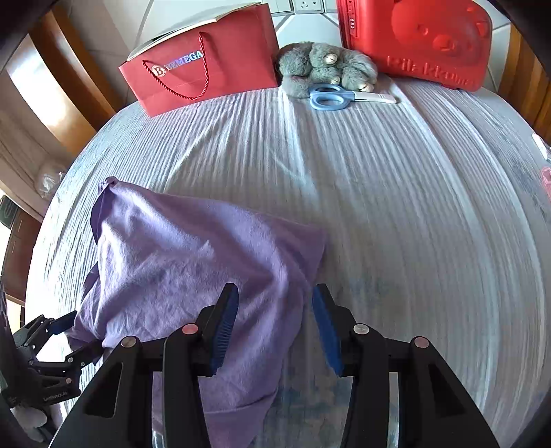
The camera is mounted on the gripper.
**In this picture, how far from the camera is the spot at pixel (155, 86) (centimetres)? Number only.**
26.5

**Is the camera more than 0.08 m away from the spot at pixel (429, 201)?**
yes

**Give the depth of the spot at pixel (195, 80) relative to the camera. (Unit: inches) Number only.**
10.3

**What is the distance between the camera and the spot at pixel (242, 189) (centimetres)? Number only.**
20.2

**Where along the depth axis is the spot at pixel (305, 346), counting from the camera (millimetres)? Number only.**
128

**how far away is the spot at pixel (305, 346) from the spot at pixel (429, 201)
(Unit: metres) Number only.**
0.167

